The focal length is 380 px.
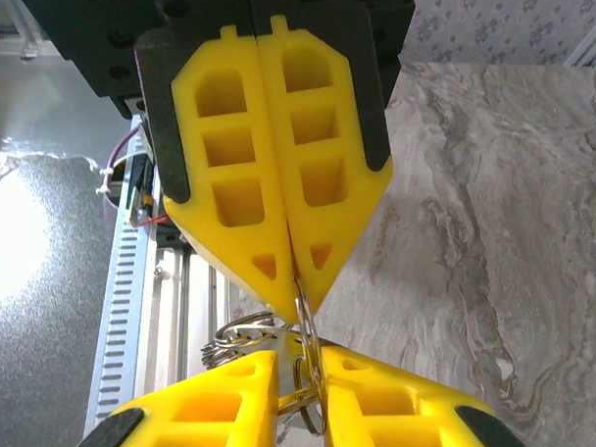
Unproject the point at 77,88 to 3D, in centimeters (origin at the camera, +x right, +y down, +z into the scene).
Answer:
(-32.5, -19.9, 55.8)

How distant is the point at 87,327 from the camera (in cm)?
38.7

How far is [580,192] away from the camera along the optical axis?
1.835 feet

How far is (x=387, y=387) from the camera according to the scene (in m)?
0.072

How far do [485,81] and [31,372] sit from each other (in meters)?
0.775

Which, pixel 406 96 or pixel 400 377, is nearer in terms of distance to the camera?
pixel 400 377

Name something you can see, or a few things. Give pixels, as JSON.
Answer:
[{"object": "thin metal keyring", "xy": [309, 329]}]

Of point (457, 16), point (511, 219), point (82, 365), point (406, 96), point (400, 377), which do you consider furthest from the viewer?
point (457, 16)

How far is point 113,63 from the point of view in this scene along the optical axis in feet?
0.349

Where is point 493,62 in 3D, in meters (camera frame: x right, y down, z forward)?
(0.399, -0.329, 0.775)

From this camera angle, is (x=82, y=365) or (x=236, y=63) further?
(x=82, y=365)

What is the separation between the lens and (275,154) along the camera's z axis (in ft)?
0.273

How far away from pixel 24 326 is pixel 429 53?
77.5 centimetres

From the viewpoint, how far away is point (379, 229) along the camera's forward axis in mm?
487

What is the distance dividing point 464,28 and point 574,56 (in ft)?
0.892

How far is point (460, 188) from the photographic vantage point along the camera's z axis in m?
0.537

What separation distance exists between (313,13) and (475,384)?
16.59 inches

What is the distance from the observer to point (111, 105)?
1.796 feet
